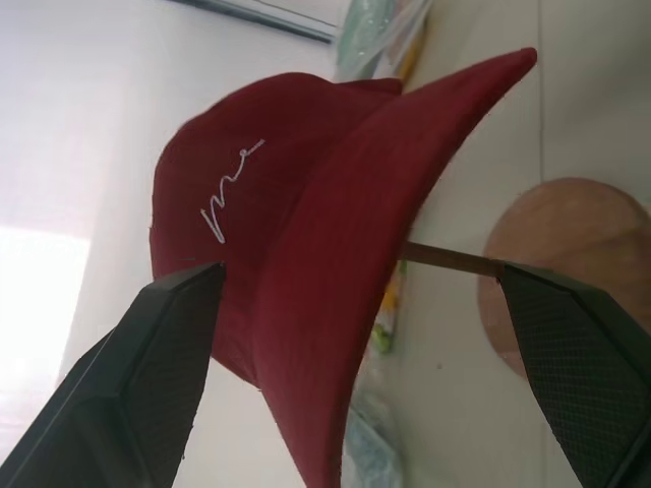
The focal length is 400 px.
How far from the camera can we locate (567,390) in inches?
3.03

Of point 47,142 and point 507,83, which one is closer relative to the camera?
point 507,83

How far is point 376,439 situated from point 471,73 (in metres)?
0.41

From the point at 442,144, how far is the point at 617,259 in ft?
0.71

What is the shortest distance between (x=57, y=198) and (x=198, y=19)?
46.7 centimetres

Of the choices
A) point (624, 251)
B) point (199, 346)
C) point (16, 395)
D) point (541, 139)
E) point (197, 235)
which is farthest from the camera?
point (16, 395)

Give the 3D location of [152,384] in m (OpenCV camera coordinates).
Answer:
(-0.028, 0.022, 0.064)

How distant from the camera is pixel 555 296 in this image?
0.265ft

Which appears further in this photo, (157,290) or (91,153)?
(91,153)

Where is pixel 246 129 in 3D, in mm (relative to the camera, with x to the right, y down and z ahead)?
(-34, -51, 176)

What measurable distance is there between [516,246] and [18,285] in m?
0.70

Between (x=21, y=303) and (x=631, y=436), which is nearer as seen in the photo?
(x=631, y=436)

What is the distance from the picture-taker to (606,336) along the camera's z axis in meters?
0.07

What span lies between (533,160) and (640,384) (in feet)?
1.01

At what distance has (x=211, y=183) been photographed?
6.42 inches

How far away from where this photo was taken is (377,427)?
1.450 ft

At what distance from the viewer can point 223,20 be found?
858 millimetres

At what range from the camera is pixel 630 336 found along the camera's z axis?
0.07 m

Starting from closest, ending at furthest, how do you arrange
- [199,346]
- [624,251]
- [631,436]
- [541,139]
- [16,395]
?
[631,436] < [199,346] < [624,251] < [541,139] < [16,395]

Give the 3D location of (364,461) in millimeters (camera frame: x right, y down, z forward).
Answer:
(42, 228, 420)

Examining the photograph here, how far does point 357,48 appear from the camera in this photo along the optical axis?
524mm

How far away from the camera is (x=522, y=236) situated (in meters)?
0.32

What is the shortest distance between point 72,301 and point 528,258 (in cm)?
66.4
